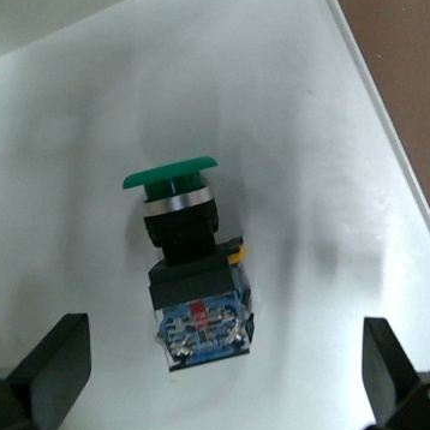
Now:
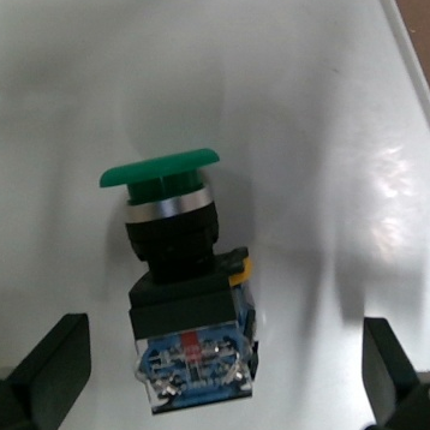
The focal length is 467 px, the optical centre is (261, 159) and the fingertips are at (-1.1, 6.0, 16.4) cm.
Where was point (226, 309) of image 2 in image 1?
[226, 282]
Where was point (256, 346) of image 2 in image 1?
[252, 316]
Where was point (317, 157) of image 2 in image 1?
[296, 161]
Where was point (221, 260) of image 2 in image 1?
[221, 246]
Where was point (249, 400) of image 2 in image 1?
[247, 356]
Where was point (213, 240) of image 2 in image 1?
[214, 229]
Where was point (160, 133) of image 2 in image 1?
[167, 146]
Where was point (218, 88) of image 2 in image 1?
[213, 108]
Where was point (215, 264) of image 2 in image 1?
[216, 248]
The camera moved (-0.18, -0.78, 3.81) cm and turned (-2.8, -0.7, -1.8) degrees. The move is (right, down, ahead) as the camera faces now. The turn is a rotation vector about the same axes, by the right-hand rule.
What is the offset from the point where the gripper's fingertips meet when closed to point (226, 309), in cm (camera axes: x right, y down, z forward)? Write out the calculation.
Same point in image 1: (226, 282)
Lens distortion: small
Corrected for the turn = (226, 282) rotated by (2.8, 0.7, 1.8) degrees = (229, 257)
Shift in y = 257 - 309 = -52 px
Pixels from centre = 257 - 159 = 98 px
Depth = (focal length · move down - pixels from centre · move ahead) / shift = (467 · (-0.78) - 98 · 3.81) / (-52) = (-364.26 - 373.38) / (-52) = -737.64 / (-52) = 14.2 cm
Right of the camera = (x - centre x) · depth / focal length = (226 - 261) · 14.2 / 467 = -1.1 cm
Down from the camera = (y - centre y) · depth / focal length = (309 - 159) · 14.2 / 467 = 4.6 cm
From the fingertips = (right, down, depth) - fingertips = (-1.1, 4.6, 14.2) - (-1.1, 6.0, 16.4) = (0.0, -1.4, -2.2) cm
If I closed now, would that point be between the fingertips? maybe
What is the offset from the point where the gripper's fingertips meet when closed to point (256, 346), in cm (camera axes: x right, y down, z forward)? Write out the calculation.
Same point in image 1: (252, 316)
Lens distortion: small
Corrected for the turn = (252, 316) rotated by (2.8, 0.7, 1.8) degrees = (253, 291)
Shift in y = 291 - 346 = -55 px
Pixels from centre = 291 - 159 = 132 px
Depth = (focal length · move down - pixels from centre · move ahead) / shift = (467 · (-0.78) - 132 · 3.81) / (-55) = (-364.26 - 502.92) / (-55) = -867.18 / (-55) = 15.8 cm
Right of the camera = (x - centre x) · depth / focal length = (256 - 261) · 15.8 / 467 = -0.2 cm
Down from the camera = (y - centre y) · depth / focal length = (346 - 159) · 15.8 / 467 = 6.3 cm
From the fingertips = (right, down, depth) - fingertips = (-0.2, 6.3, 15.8) - (-1.1, 6.0, 16.4) = (0.9, 0.3, -0.6) cm
If I closed now, would that point be between the fingertips? yes
